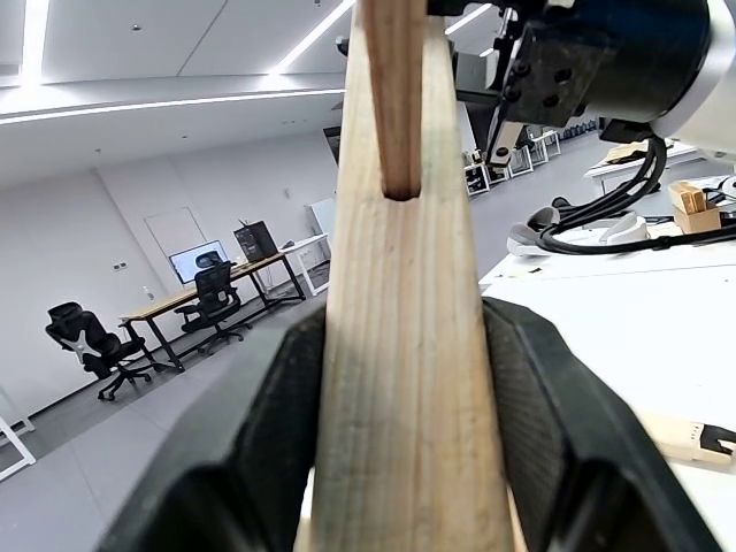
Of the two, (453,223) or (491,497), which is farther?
(453,223)

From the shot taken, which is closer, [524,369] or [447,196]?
[524,369]

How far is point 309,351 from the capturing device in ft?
0.24

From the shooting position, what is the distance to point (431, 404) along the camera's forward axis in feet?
0.24

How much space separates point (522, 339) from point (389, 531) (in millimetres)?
44

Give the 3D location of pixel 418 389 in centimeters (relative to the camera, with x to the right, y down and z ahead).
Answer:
(0.8, 2.0, 7.5)

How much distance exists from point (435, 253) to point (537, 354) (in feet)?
0.12

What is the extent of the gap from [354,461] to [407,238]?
0.05 meters

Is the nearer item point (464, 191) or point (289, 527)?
point (289, 527)

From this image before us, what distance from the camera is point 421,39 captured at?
6.7 centimetres

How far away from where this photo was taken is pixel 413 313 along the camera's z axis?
82 millimetres

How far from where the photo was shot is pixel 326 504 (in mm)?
68

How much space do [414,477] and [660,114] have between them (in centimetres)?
22.1

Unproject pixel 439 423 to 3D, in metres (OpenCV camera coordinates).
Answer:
(0.012, 0.027, 0.072)

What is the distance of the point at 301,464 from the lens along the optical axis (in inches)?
2.71

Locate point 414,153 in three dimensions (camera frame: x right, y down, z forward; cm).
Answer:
(0.9, -3.5, 8.7)

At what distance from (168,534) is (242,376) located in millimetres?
23

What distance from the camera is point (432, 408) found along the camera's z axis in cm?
7.3

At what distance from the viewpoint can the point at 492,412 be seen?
0.241 ft

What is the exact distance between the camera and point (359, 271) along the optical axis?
0.289 feet

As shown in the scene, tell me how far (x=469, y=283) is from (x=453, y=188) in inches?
1.18
